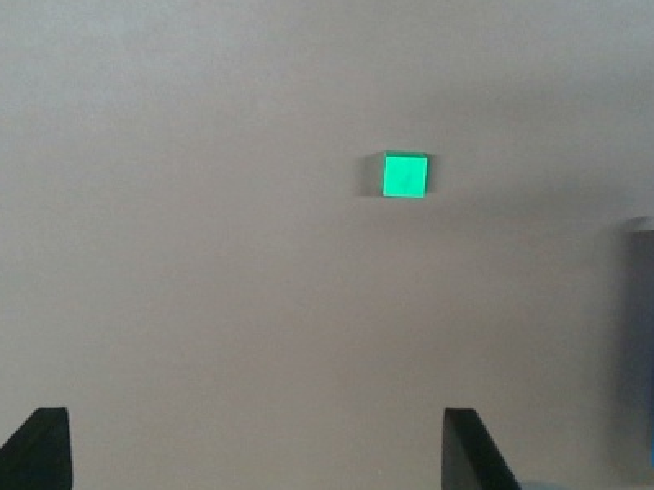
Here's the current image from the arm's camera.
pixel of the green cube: 406,173
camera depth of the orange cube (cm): not in this picture
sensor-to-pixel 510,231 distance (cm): 59.5
